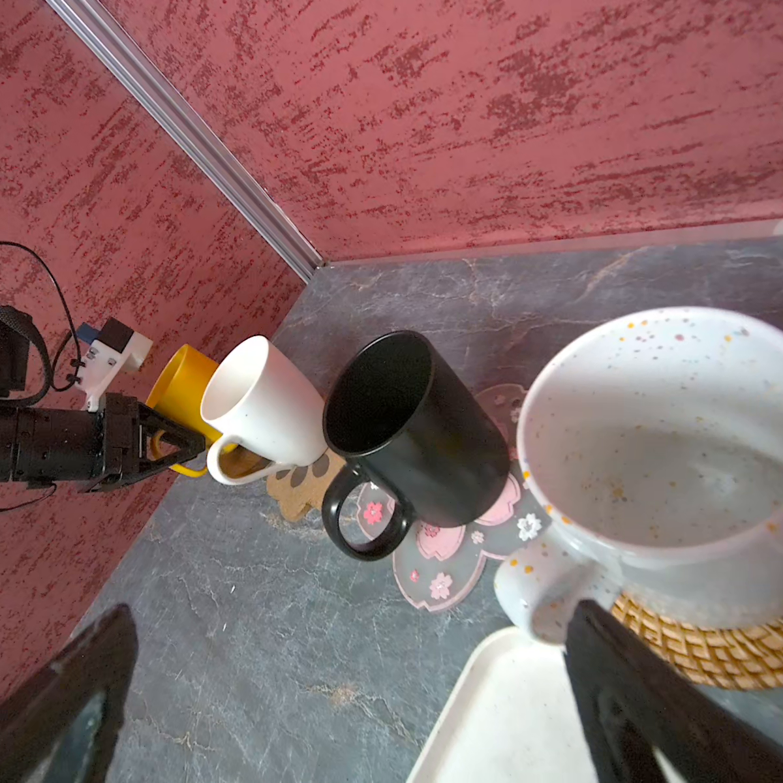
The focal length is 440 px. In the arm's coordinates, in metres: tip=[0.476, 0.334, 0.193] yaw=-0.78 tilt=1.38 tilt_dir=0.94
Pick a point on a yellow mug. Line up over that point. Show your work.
Yellow mug: at (176, 393)
Spot straight below the gripper: (599, 772)
Gap right in the image ~ -0.238 m
Gap up in the image ~ 0.281 m
Image right, in the arm's axes = (cos(yaw), sin(yaw)) = (cos(-0.78), sin(-0.78)) = (0.711, -0.703)
Image up, in the arm's axes = (-sin(yaw), cos(yaw)) = (0.703, 0.711)
Move = gap right * image right + gap up * image up = -0.238 * (0.711, -0.703) + 0.281 * (0.703, 0.711) = (0.028, 0.367) m
Goal = tip + move = (0.476, 0.334) + (0.028, 0.367) = (0.504, 0.701) m
Length of the move = sqrt(0.028**2 + 0.367**2) = 0.368 m
Lined up before the move (within 0.02 m)? 0.368 >= 0.02, so no
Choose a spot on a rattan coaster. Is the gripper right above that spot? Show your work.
Rattan coaster: at (776, 654)
Spot straight below the gripper: (599, 772)
Gap right in the image ~ 0.079 m
Gap up in the image ~ 0.023 m
Image right, in the arm's axes = (cos(yaw), sin(yaw)) = (cos(-0.78), sin(-0.78)) = (0.711, -0.703)
Image up, in the arm's axes = (-sin(yaw), cos(yaw)) = (0.703, 0.711)
Move = gap right * image right + gap up * image up = 0.079 * (0.711, -0.703) + 0.023 * (0.703, 0.711) = (0.072, -0.039) m
Goal = tip + move = (0.476, 0.334) + (0.072, -0.039) = (0.548, 0.295) m
Length of the move = sqrt(0.072**2 + (-0.039)**2) = 0.082 m
Lined up (within 0.02 m)? 0.082 >= 0.02, so no
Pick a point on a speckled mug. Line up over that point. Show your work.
Speckled mug: at (680, 425)
Spot straight below the gripper: (599, 772)
Gap right in the image ~ 0.096 m
Gap up in the image ~ 0.103 m
Image right, in the arm's axes = (cos(yaw), sin(yaw)) = (cos(-0.78), sin(-0.78)) = (0.711, -0.703)
Image up, in the arm's axes = (-sin(yaw), cos(yaw)) = (0.703, 0.711)
Move = gap right * image right + gap up * image up = 0.096 * (0.711, -0.703) + 0.103 * (0.703, 0.711) = (0.141, 0.006) m
Goal = tip + move = (0.476, 0.334) + (0.141, 0.006) = (0.617, 0.340) m
Length of the move = sqrt(0.141**2 + 0.006**2) = 0.141 m
Lined up before the move (within 0.02 m)? 0.141 >= 0.02, so no
